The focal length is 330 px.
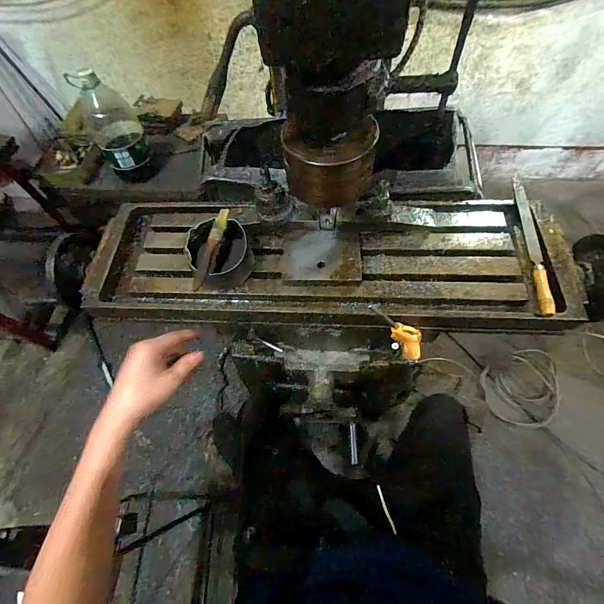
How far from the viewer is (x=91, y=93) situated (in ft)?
3.553

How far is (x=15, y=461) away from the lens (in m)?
1.261

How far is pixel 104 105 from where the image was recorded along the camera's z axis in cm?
112.8

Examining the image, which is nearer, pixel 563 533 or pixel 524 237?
pixel 524 237

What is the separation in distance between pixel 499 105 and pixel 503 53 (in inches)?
8.24

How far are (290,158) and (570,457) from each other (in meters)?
1.459

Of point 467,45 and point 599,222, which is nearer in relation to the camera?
point 467,45

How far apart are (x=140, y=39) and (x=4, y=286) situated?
1247 mm

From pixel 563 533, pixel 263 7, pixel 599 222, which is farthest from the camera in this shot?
pixel 599 222

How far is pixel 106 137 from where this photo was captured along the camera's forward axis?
1.191 metres

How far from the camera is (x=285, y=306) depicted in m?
0.533

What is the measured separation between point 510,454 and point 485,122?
4.620 ft

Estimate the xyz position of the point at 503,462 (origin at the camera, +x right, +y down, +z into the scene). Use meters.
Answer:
(0.717, 0.575, 1.176)

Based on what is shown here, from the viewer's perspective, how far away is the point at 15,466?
1268 millimetres

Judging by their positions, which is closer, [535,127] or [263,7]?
[263,7]

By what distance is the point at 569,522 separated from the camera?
1.104 m

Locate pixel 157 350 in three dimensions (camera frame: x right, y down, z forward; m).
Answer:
(-0.167, 0.057, 0.372)

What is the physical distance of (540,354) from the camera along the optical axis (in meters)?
1.256

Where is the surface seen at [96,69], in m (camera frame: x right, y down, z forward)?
(-0.980, -1.103, 1.546)

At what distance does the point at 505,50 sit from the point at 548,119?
448mm

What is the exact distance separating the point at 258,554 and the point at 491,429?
3.342 ft

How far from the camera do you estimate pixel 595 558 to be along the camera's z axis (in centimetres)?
105.3

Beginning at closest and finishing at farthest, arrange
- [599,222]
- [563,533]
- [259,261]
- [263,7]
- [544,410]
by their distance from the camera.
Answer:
[263,7]
[259,261]
[563,533]
[544,410]
[599,222]
